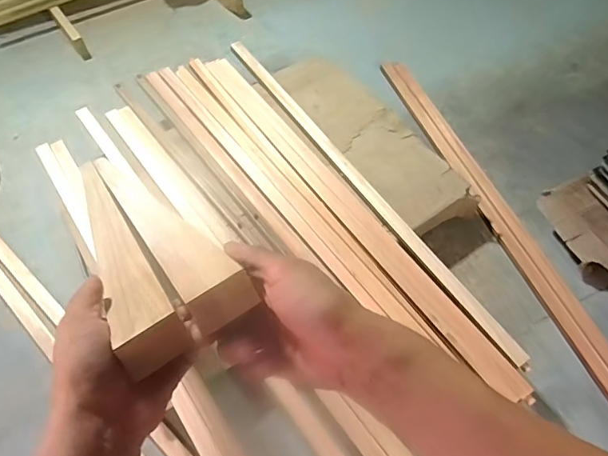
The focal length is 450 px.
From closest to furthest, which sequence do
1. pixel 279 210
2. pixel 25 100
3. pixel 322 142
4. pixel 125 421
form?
pixel 125 421 < pixel 279 210 < pixel 322 142 < pixel 25 100

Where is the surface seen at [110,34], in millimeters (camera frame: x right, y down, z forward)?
(-941, -939, 2166)

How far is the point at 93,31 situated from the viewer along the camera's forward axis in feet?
7.11

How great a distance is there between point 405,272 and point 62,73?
1793mm

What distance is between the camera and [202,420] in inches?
43.70

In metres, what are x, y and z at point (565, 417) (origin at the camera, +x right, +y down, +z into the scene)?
(0.757, 0.547, 1.292)

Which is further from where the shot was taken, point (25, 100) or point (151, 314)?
point (25, 100)

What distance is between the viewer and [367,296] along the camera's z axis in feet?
4.19

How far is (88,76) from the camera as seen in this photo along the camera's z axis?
6.654ft

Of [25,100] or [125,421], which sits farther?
[25,100]

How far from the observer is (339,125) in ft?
5.45

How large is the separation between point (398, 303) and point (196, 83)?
1.18 metres

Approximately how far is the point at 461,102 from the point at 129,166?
4.505ft

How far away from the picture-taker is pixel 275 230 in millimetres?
1421

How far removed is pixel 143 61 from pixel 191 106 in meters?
0.56

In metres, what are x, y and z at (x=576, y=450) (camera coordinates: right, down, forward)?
(0.164, 0.134, 0.268)

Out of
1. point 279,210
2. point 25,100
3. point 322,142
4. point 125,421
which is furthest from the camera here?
point 25,100

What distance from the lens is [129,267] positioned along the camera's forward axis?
416 mm

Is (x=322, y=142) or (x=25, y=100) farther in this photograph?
(x=25, y=100)

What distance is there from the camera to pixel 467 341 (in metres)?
1.22

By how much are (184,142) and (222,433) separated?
97.9cm

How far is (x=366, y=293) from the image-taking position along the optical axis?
4.208 ft

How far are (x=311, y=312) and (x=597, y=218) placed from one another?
1504mm
